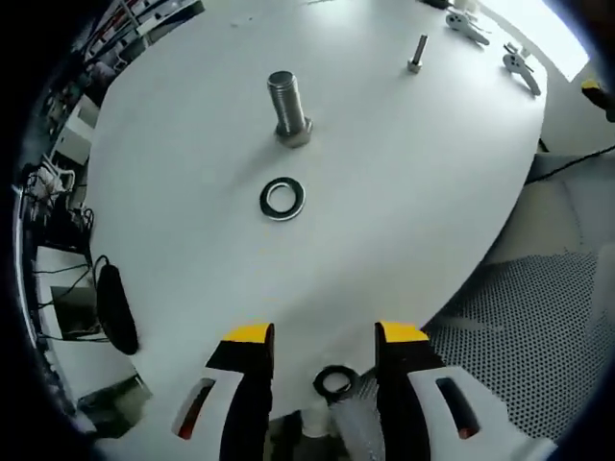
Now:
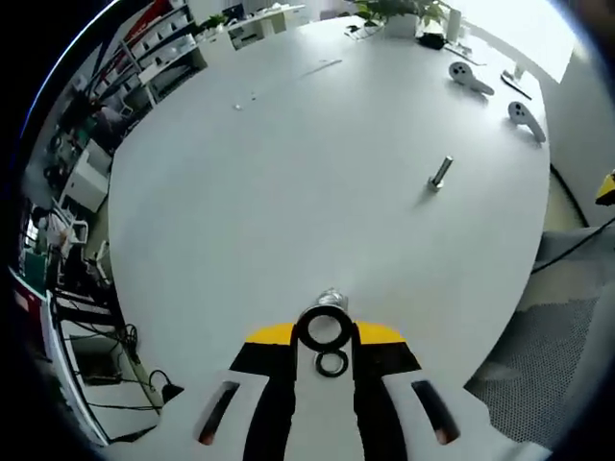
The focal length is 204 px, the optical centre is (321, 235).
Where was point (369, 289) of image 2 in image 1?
[338, 130]
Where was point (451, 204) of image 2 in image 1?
[433, 88]
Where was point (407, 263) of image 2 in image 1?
[384, 115]
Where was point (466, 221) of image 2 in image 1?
[450, 104]
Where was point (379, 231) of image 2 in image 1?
[353, 89]
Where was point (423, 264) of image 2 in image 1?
[402, 120]
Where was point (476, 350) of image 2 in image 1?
[476, 237]
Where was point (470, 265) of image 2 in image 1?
[457, 138]
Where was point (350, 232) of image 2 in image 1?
[323, 87]
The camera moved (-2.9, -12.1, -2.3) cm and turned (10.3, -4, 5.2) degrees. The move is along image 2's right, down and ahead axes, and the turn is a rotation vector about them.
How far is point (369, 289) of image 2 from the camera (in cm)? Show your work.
Same point in image 1: (338, 130)
Lens distortion: too large to triangulate
Estimated depth ≈ 20.3 cm
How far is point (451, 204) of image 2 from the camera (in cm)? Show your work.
Same point in image 1: (433, 88)
Lens distortion: too large to triangulate
Estimated depth ≈ 22.0 cm
